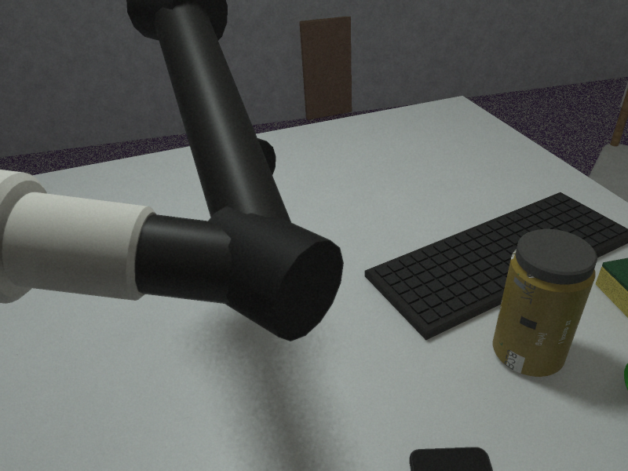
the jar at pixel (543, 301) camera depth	0.474 m
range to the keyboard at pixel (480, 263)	0.666 m
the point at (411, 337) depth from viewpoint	0.594 m
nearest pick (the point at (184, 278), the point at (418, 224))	the point at (184, 278)
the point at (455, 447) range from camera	0.474 m
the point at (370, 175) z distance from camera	0.896 m
